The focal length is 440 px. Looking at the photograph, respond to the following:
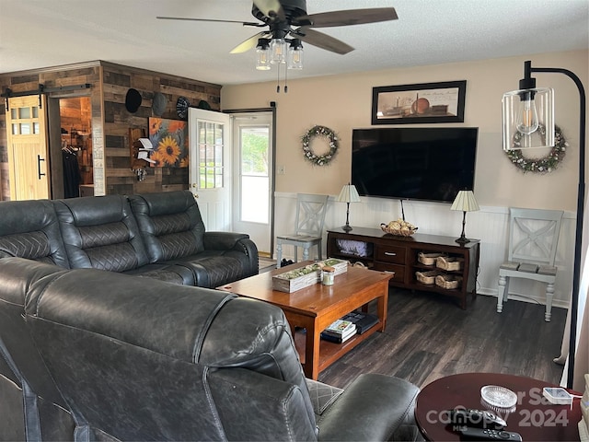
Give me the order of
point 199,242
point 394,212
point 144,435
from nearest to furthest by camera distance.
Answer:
point 144,435 → point 199,242 → point 394,212

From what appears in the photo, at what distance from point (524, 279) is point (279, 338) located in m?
4.27

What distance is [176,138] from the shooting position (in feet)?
19.5

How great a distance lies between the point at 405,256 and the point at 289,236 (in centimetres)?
160

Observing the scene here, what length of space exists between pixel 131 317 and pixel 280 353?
0.37 m

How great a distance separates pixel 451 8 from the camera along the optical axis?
3.07 metres

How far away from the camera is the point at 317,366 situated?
270cm

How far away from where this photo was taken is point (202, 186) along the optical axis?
6125 mm

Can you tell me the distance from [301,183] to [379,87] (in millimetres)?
1597

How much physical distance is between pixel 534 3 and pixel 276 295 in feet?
8.47

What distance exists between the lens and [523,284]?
14.9 feet

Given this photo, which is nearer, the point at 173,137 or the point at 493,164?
the point at 493,164

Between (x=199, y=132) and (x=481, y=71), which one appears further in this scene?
(x=199, y=132)

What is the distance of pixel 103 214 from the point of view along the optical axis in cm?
369

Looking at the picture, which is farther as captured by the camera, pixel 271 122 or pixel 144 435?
pixel 271 122

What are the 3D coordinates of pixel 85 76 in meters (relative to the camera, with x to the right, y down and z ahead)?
(-2.45, -1.69, 5.17)

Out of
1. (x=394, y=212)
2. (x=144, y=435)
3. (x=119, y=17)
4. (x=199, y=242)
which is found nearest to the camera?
(x=144, y=435)

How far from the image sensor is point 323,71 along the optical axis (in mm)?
5332

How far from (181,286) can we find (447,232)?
4.31 metres

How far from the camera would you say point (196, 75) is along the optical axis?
584 centimetres

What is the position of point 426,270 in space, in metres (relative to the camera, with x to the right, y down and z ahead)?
(1.40, 0.52, 4.68)

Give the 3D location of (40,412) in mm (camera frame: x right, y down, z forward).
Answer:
(-928, 696, 1610)

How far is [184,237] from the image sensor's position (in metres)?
4.29
